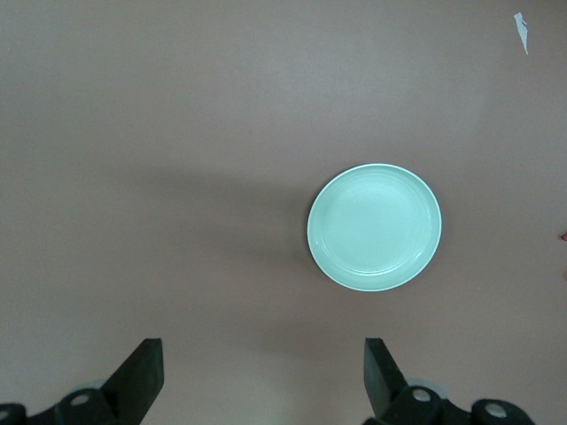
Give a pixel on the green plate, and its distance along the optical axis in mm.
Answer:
[375, 227], 527 mm

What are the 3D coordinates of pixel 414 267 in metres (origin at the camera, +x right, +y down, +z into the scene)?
(0.196, 0.079, 0.524)

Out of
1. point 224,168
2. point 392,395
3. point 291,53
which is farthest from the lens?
point 224,168

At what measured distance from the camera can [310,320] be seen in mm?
574

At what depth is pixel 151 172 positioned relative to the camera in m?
0.518

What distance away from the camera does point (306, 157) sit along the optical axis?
507 mm

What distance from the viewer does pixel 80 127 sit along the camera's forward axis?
50.4 centimetres

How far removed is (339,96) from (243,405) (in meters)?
0.556

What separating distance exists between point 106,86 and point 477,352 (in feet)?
2.379

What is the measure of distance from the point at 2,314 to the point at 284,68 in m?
0.625

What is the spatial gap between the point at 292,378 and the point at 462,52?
0.578 meters

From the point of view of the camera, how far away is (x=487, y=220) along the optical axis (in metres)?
0.524

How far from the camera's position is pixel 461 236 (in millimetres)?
531

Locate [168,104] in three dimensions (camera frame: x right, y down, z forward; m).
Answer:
(-0.170, -0.161, 0.493)

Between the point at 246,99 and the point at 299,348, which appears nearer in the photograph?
the point at 246,99

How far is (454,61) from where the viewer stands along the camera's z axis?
0.470m

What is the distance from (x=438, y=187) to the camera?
0.513 meters

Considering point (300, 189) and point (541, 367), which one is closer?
point (300, 189)
